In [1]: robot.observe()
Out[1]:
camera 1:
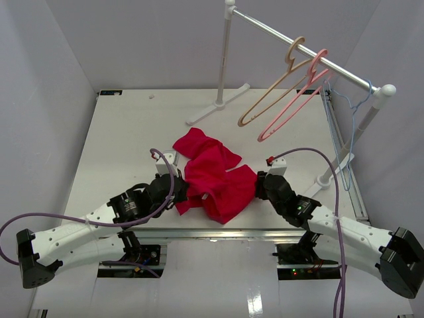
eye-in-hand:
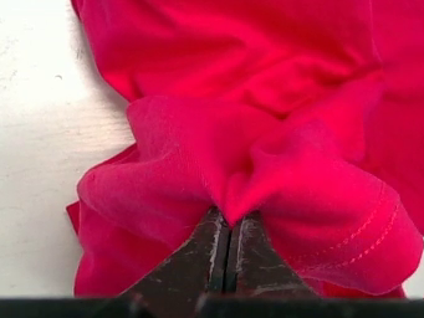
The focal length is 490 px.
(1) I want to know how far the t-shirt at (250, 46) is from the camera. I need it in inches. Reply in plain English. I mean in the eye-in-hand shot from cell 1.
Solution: Maybe 11.0in.
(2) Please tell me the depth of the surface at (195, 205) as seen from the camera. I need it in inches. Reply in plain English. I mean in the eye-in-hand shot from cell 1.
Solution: Somewhere near 5.6in.
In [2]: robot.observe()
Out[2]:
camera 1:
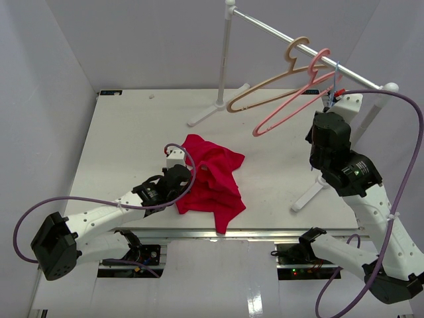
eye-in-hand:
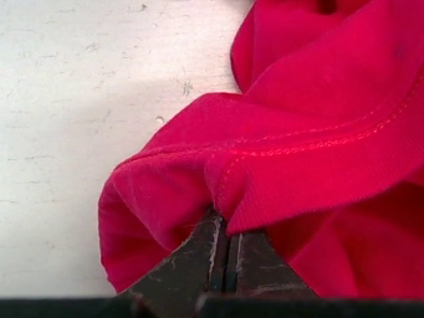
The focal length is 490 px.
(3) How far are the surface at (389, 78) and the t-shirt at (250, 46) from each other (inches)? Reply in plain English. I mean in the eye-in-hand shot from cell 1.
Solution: roughly 4.9in
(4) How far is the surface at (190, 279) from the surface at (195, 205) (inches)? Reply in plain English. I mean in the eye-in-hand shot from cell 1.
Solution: I get 2.1in.
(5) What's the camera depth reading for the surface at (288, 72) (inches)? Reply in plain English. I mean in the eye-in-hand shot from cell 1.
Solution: Somewhere near 11.4in.
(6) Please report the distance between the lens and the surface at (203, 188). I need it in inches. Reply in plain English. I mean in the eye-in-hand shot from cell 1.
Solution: The camera is 5.3in from the surface at (203, 188).
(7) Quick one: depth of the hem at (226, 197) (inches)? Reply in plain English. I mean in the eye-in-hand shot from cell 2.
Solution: It's 4.8in away.
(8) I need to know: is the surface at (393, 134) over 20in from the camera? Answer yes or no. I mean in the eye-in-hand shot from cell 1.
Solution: No.
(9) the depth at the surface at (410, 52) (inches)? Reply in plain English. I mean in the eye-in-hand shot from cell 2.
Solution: Roughly 4.6in.
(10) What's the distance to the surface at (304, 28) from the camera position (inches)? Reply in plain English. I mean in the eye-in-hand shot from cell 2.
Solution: It's roughly 8.1in from the lens.
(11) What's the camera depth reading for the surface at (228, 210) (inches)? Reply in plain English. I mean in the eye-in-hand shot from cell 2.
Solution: Maybe 4.9in.
